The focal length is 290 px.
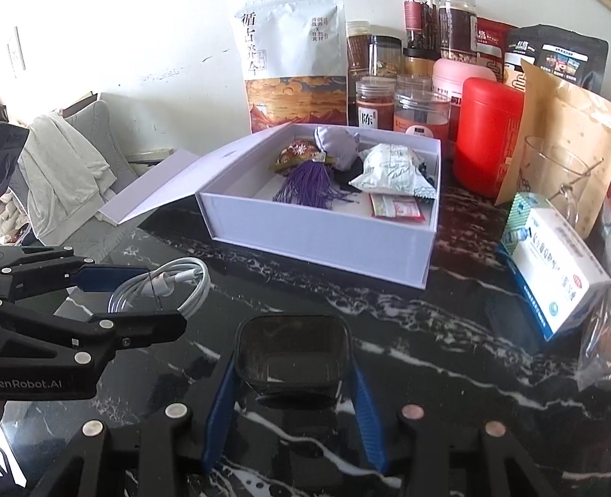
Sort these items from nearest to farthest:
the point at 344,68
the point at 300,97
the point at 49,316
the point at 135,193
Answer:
1. the point at 49,316
2. the point at 344,68
3. the point at 300,97
4. the point at 135,193

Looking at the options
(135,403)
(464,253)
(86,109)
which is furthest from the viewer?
(86,109)

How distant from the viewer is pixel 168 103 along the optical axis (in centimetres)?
76.3

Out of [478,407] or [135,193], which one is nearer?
[478,407]

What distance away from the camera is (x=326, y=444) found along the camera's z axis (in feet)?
0.487

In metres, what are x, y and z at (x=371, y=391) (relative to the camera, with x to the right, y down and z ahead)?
(0.021, 0.044, 0.081)

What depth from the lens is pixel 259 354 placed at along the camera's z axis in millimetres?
103

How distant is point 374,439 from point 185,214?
1.172ft

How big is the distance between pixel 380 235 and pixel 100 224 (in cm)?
90.1

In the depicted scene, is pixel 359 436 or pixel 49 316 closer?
pixel 49 316

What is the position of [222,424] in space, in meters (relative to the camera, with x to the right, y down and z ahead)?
(-0.025, 0.054, 0.075)

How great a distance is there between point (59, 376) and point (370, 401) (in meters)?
0.110

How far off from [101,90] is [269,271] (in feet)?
3.748

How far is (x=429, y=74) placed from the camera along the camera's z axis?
1.329 ft

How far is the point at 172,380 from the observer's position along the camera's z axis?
0.614 ft

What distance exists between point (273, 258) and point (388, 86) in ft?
0.999

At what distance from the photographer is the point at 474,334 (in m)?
0.196

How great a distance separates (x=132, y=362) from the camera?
198 millimetres

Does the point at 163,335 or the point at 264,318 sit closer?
the point at 264,318

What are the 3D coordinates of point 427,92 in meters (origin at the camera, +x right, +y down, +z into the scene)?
(0.184, -0.239, 0.366)

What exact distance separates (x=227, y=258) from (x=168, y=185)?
0.234 meters

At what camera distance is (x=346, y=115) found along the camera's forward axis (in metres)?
0.417

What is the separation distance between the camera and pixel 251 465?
0.457 ft
